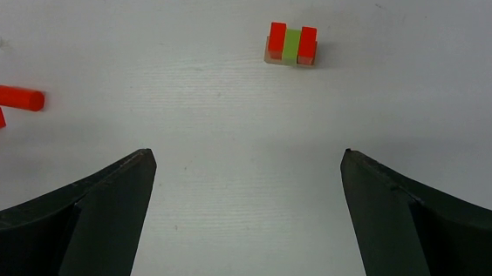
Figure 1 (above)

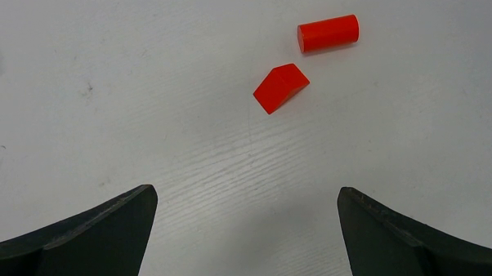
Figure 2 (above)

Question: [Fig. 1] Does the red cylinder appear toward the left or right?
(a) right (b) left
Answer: b

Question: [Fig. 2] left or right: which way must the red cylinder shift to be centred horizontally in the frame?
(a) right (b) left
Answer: b

